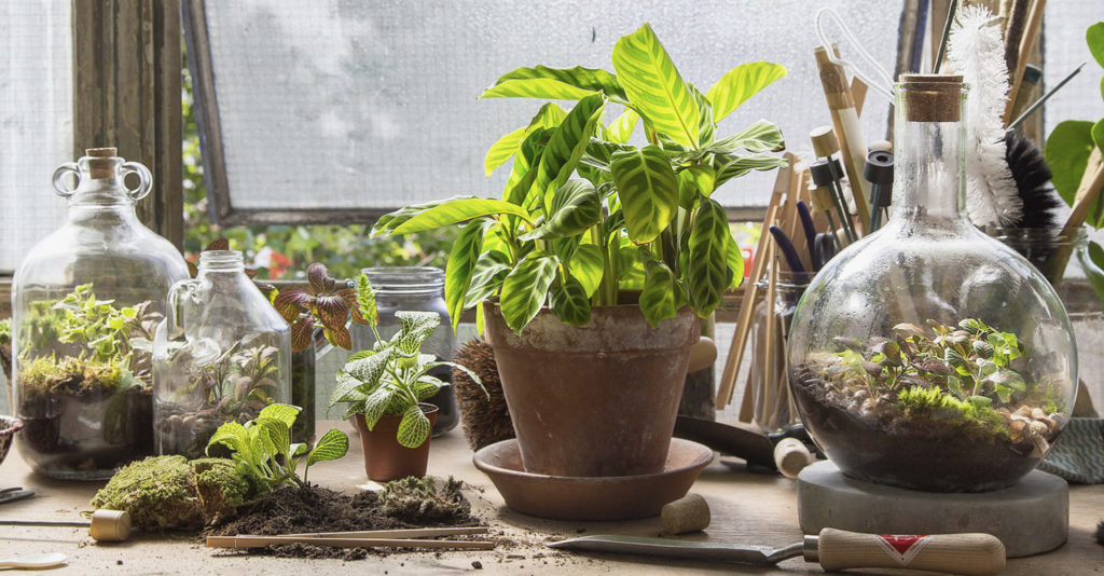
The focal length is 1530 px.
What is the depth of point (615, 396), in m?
1.35
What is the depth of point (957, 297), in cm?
129.6
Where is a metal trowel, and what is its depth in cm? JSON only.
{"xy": [823, 551], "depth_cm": 119.2}
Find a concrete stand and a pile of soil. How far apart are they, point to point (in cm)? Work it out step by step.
Concrete stand: pixel (938, 512), depth ≈ 124.3 cm
Pile of soil: pixel (348, 515), depth ≈ 133.9 cm
Gap in the image plane ≈ 49.1 cm
Depth gap = 133.9 − 124.3 = 9.6 cm
Total distance = √(gap in the image plane² + depth gap²) = √(49.1² + 9.6²) = 50.0 cm
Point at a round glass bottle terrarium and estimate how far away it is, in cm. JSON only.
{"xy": [930, 330], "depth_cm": 129.3}
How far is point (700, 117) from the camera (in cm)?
139.4
